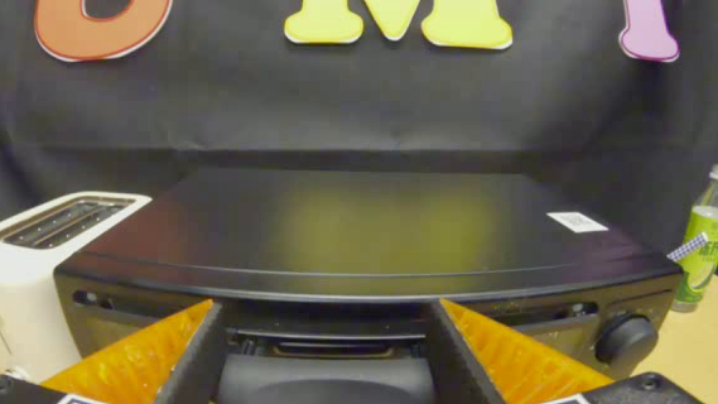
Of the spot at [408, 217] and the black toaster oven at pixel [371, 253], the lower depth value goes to the black toaster oven at pixel [371, 253].
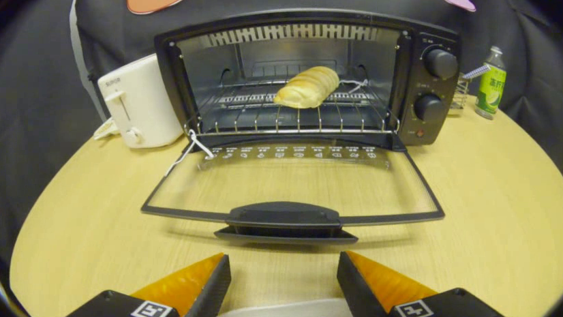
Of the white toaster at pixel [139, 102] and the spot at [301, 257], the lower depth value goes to the spot at [301, 257].
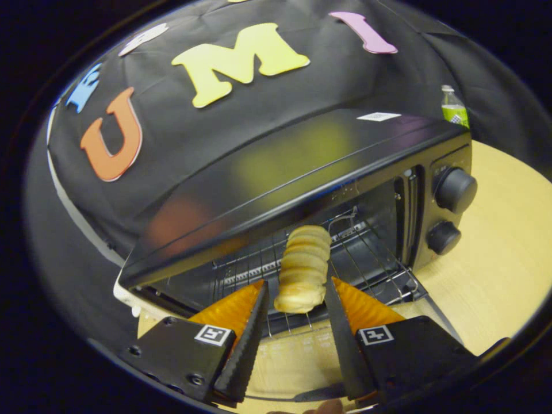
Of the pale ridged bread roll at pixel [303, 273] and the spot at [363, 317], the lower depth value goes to the spot at [363, 317].
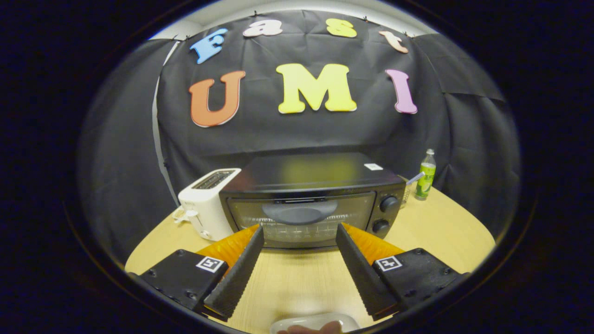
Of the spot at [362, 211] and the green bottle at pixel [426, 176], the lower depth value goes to the spot at [362, 211].
